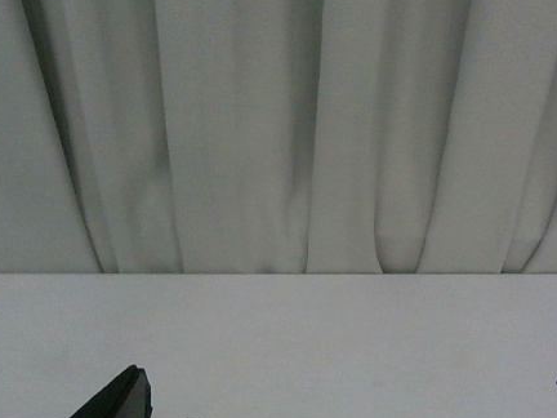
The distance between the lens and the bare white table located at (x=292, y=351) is 49 centimetres.
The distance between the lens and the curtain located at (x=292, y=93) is 49 centimetres.
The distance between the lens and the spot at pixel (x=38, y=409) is 43 centimetres.
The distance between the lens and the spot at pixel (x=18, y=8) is 46 centimetres.
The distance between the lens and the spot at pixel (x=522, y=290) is 57 centimetres.
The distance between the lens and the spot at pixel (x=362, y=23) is 43 centimetres.
